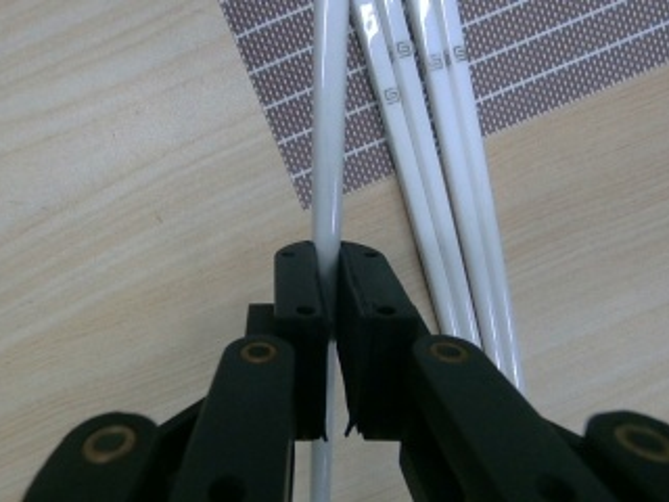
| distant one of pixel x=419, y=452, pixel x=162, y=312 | pixel x=162, y=312 |
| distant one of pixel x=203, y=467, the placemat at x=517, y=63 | placemat at x=517, y=63 |
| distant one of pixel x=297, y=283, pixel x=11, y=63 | pixel x=11, y=63 |
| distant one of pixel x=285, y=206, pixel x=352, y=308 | pixel x=285, y=206 |
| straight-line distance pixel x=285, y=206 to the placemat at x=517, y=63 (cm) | 9.4 |
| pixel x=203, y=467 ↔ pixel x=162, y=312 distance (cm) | 12.0 |
